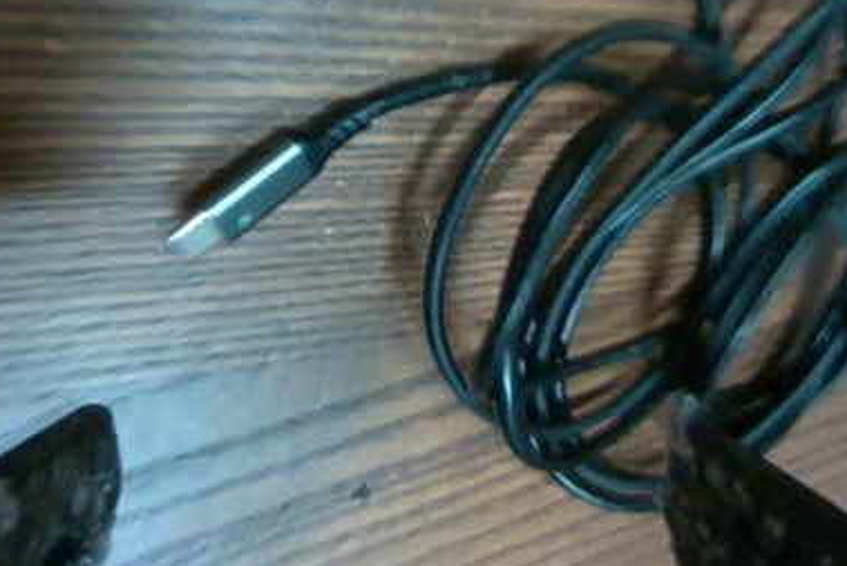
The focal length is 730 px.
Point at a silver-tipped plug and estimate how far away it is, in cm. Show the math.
Position in the image: (280, 166)
Edge pixels: (171, 249), (307, 144)
Apparent size = sqrt((307 - 171)^2 + (249 - 144)^2) = 172 px
Physical size ≈ 3.3 cm
Distance = focal length * physical size / apparent size = 730 * 3.3 / 172 = 14.0 cm
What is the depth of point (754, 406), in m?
0.220
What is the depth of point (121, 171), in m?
0.133
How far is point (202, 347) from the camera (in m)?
0.148
